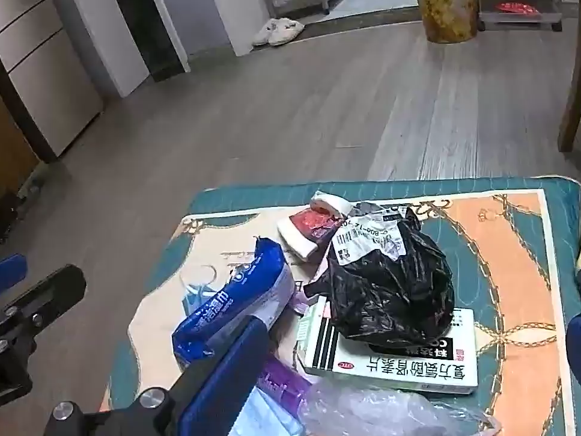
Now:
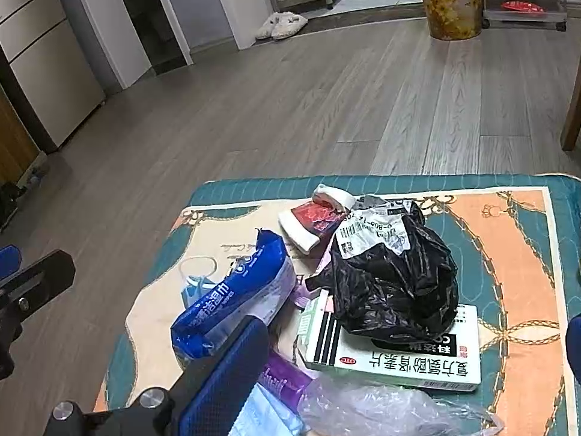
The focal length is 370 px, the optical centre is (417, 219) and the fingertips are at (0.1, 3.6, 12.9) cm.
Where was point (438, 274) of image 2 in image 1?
[432, 279]
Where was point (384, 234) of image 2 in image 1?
[380, 240]
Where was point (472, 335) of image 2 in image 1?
[469, 339]
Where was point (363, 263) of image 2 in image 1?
[359, 269]
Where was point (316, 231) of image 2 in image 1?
[314, 237]
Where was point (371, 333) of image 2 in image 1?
[368, 338]
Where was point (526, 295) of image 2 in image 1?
[521, 298]
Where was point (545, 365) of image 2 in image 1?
[542, 367]
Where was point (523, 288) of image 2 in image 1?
[519, 291]
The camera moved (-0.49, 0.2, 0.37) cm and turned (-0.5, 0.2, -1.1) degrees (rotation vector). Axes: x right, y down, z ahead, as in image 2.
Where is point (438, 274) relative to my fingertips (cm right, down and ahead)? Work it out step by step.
In image 1: (432, 279)
Lens distortion: small
Corrected for the turn = (432, 279) rotated by (0.5, -0.2, 1.1) degrees = (430, 276)
Shift in x = 430 - 438 = -8 px, too small to triangulate
Depth by eye ≈ 25.3 cm
Right of the camera = (x - centre x) × depth / focal length = (438 - 417) × 25.3 / 370 = 1.4 cm
Down from the camera = (y - centre y) × depth / focal length = (274 - 219) × 25.3 / 370 = 3.8 cm
From the fingertips = (right, down, depth) - fingertips = (1.4, 3.8, 25.3) - (0.1, 3.6, 12.9) = (1.3, 0.2, 12.4) cm
Is that point where the fingertips would close? no
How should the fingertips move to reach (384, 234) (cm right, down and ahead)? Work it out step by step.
In image 1: (380, 240)
Lens distortion: small
Corrected for the turn = (380, 240) rotated by (0.5, -0.2, 1.1) degrees = (378, 236)
Shift in x = 378 - 384 = -6 px, too small to triangulate
Depth by eye ≈ 29.2 cm
Right of the camera = (x - centre x) × depth / focal length = (384 - 417) × 29.2 / 370 = -2.6 cm
Down from the camera = (y - centre y) × depth / focal length = (234 - 219) × 29.2 / 370 = 1.2 cm
From the fingertips = (right, down, depth) - fingertips = (-2.6, 1.2, 29.2) - (0.1, 3.6, 12.9) = (-2.7, -2.4, 16.3) cm
Is that point where the fingertips would close? no
